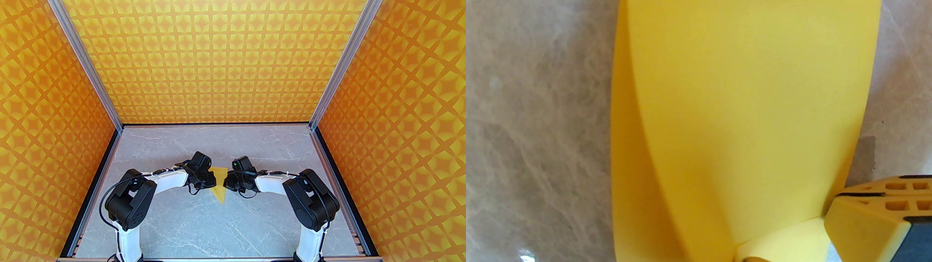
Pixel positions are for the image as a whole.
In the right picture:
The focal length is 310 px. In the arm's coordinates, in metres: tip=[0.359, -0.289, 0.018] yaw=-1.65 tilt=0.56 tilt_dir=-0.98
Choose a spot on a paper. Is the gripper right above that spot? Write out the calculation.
Paper: pixel (732, 71)
Where the gripper would land: (703, 246)
Gap right in the picture: about 0.010 m
Gap up in the picture: about 0.057 m
Picture right, in the arm's axes = (cos(yaw), sin(yaw)) = (cos(-1.65), sin(-1.65)) = (-0.079, -0.997)
Picture up, in the arm's axes = (-sin(yaw), cos(yaw)) = (0.997, -0.079)
Move = gap right * picture right + gap up * picture up = 0.010 * (-0.079, -0.997) + 0.057 * (0.997, -0.079) = (0.056, -0.014) m
New position = tip + move = (0.359, -0.289) + (0.056, -0.014) = (0.415, -0.303) m
Distance to move = sqrt(0.056^2 + (-0.014)^2) = 0.058 m
Lined up (within 0.02 m)? 0.058 >= 0.02, so no
